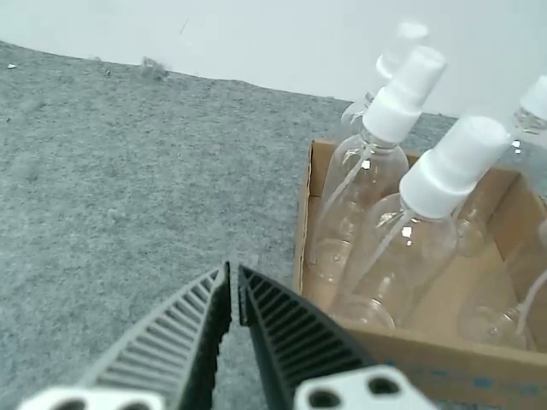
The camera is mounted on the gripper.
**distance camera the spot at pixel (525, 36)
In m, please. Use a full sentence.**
The z-distance from the camera to the spot at pixel (525, 36) is 0.426 metres.

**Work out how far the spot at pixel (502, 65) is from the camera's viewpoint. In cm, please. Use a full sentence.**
From the viewpoint of this photo, the spot at pixel (502, 65) is 45.0 centimetres away.

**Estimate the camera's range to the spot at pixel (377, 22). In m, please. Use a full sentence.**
From where the picture was taken, the spot at pixel (377, 22) is about 0.442 metres away.

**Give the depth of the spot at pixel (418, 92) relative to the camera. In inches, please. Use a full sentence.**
The distance between the lens and the spot at pixel (418, 92) is 7.1 inches.

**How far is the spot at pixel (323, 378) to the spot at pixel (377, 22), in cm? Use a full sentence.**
The distance from the spot at pixel (323, 378) to the spot at pixel (377, 22) is 45.4 centimetres.

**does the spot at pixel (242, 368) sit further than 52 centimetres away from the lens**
No

